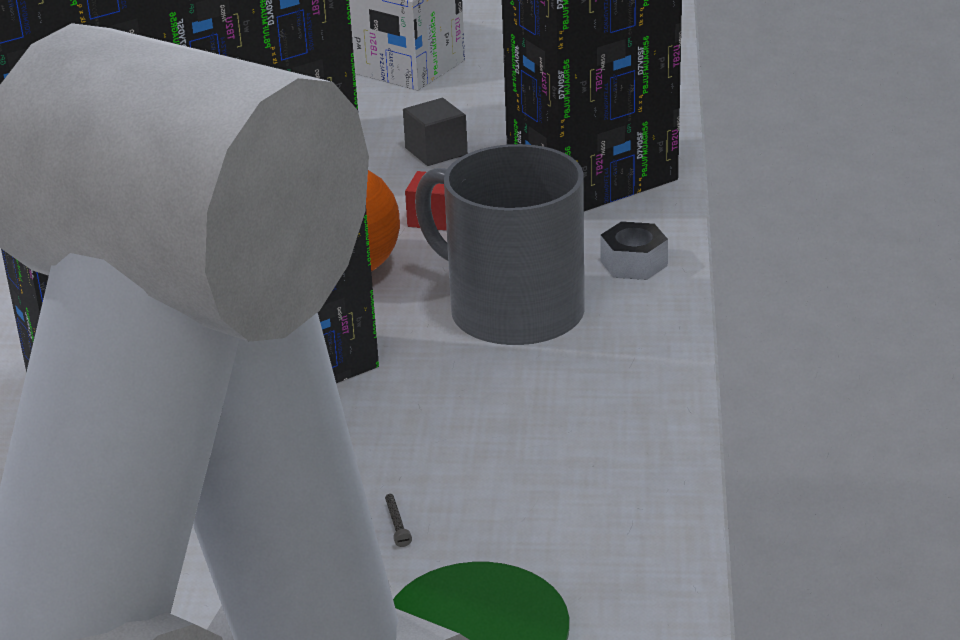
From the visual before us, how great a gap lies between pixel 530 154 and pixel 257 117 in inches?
26.76

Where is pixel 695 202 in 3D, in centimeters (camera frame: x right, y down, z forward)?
(14.9, -8.1, 128.4)

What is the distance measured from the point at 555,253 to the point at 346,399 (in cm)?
15.3

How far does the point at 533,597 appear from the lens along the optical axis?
0.938m

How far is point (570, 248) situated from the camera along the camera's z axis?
44.19 inches

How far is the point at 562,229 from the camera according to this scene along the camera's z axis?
1110 millimetres

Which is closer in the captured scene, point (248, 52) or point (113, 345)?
point (113, 345)

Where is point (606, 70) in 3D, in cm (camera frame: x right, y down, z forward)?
(8.4, -16.6, 123.2)

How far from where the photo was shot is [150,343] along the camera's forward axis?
51.3 cm

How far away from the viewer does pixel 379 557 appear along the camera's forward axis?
647 millimetres

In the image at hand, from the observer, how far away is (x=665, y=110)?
127.6 centimetres

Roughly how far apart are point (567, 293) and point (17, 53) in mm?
380

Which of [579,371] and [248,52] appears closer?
[248,52]

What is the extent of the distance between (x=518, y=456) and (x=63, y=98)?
0.570 m

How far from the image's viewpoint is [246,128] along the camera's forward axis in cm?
48.6

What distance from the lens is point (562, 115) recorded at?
122.9cm

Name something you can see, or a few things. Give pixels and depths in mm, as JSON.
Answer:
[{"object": "nut", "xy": [634, 250], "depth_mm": 1192}, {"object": "mug", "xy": [510, 249], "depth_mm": 1105}]

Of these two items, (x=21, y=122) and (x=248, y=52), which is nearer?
(x=21, y=122)
